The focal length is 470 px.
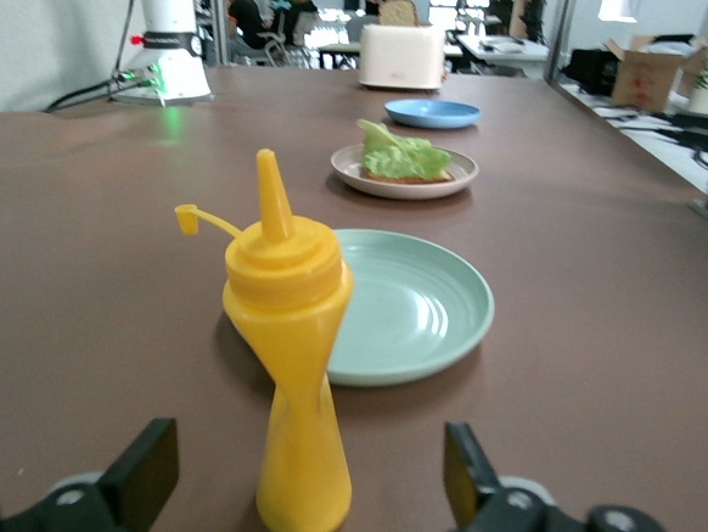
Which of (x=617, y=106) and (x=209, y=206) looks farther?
(x=617, y=106)

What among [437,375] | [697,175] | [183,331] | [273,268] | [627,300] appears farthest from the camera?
[697,175]

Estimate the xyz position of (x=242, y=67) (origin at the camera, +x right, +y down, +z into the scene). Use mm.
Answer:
(-401, -714, 1674)

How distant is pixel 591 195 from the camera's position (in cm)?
62.1

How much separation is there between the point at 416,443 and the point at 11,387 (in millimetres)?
253

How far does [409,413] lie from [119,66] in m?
1.234

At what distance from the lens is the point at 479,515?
0.331 ft

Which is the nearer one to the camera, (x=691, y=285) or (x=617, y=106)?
(x=691, y=285)

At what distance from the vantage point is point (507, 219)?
21.43 inches

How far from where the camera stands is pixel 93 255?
44.3cm

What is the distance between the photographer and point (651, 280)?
0.431 m

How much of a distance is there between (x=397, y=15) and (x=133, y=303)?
1.194 meters

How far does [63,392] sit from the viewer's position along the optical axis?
28.9 cm

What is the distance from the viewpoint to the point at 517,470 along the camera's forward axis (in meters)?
0.251

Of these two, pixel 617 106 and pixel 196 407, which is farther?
pixel 617 106

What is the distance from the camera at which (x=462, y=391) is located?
0.985 feet

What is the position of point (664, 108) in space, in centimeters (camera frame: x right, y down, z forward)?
(76.4, -38.6, 115.6)

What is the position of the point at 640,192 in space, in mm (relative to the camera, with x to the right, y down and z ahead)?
(386, -99, 636)

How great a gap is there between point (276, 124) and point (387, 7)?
0.607 metres

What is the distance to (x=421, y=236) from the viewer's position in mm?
499

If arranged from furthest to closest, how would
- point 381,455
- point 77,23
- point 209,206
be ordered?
point 77,23, point 209,206, point 381,455

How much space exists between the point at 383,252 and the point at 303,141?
1.480 ft

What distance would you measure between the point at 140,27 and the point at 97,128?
0.436 metres
